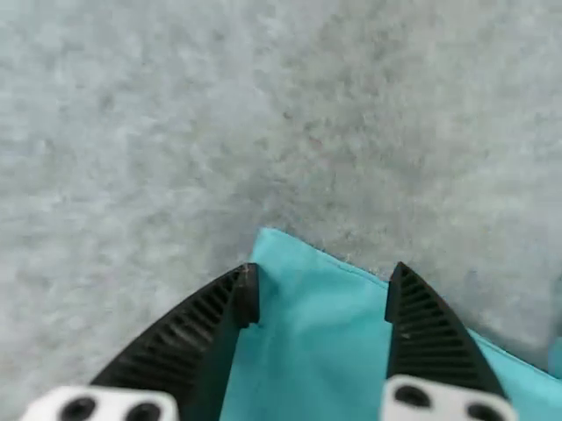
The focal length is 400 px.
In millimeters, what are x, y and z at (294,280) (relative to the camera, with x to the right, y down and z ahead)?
(7, 24, 132)

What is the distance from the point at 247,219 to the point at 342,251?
3.6 centimetres

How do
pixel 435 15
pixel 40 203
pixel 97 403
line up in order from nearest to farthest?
pixel 97 403 < pixel 40 203 < pixel 435 15

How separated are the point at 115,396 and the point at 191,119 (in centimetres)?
8.8

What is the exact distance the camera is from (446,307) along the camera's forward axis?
0.103m

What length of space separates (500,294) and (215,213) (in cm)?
11.2

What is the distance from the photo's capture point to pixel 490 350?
14.3 cm

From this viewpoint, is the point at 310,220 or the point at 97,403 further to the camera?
the point at 310,220

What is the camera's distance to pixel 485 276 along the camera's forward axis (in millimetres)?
152

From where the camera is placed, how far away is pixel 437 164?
14.9 centimetres

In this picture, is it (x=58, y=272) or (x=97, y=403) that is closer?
(x=97, y=403)

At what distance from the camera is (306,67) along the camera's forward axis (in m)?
0.141

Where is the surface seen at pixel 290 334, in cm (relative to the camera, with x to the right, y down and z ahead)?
(0.6, 4.2, 13.1)

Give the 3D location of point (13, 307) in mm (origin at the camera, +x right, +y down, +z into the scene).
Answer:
(-81, 32, 125)

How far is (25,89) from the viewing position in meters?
0.126

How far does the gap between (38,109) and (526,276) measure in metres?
0.184

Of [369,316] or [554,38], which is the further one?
[554,38]

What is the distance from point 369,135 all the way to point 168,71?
7.3cm

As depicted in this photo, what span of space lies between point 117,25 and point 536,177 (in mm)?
163

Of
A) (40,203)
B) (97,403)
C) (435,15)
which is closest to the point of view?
(97,403)

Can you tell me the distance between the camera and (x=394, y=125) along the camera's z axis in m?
0.146

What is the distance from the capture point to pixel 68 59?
129 millimetres

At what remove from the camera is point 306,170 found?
14.1 cm
